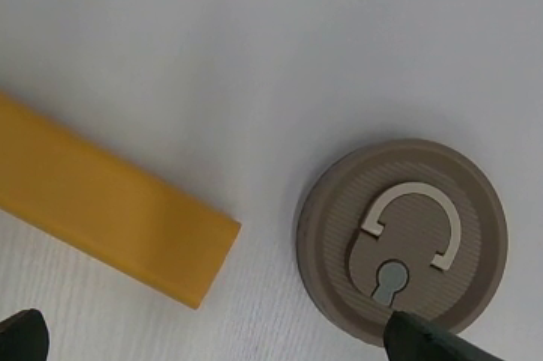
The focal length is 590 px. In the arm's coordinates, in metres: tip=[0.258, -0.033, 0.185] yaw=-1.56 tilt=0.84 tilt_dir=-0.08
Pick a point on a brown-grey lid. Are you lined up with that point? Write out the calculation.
Brown-grey lid: at (400, 232)
Going straight down, the gripper lands at: (192, 281)
Gap right in the picture ≈ 0.112 m
Gap up in the picture ≈ 0.027 m
Picture right, in the arm's axes = (cos(yaw), sin(yaw)) = (cos(-1.56), sin(-1.56)) = (0.011, -1.000)
Picture up, in the arm's axes = (-sin(yaw), cos(yaw)) = (1.000, 0.011)
Move = gap right · picture right + gap up · picture up = 0.112 · (0.011, -1.000) + 0.027 · (1.000, 0.011) = (0.028, -0.112) m
Target = tip + move = (0.258, -0.033) + (0.028, -0.112) = (0.286, -0.145) m
Length of the move = √(0.028² + (-0.112)²) = 0.115 m
Lined up (within 0.02 m)? 0.115 ≥ 0.02, so no
